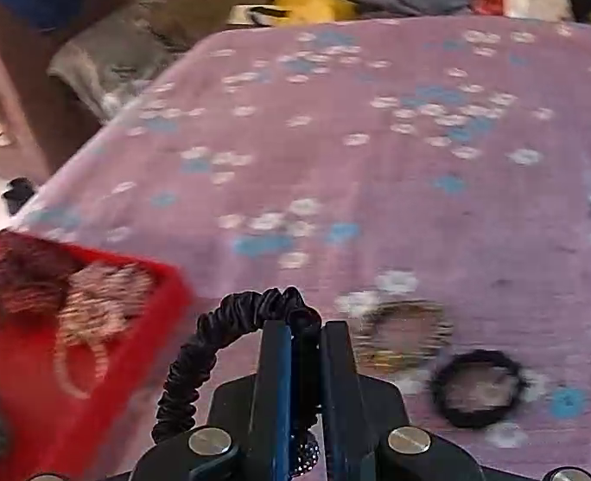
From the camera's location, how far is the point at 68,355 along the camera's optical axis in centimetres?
38.6

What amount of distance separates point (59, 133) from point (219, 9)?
0.800 meters

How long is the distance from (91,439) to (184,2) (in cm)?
180.4

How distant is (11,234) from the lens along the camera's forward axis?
17.04 inches

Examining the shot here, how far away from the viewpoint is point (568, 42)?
559mm

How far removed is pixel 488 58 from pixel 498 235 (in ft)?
0.962

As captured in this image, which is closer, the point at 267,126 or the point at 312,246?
the point at 312,246

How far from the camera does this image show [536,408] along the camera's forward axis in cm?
28.2

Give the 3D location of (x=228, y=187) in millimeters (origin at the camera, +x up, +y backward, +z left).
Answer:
(51, -510, 65)

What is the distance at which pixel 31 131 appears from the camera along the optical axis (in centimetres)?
182.5

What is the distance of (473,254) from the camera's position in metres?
0.380

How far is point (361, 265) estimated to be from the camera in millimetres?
400

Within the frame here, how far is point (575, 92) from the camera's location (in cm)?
49.0

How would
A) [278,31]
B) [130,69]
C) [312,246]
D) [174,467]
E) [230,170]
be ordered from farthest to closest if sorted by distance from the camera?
[130,69], [278,31], [230,170], [312,246], [174,467]

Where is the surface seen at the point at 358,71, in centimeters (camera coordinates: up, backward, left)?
(20.5, -62.2, -7.7)

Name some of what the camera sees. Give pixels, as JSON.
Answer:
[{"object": "black scrunchie bracelet", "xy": [239, 311]}]

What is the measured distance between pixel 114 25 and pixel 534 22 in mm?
1659

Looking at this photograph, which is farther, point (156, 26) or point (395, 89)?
point (156, 26)
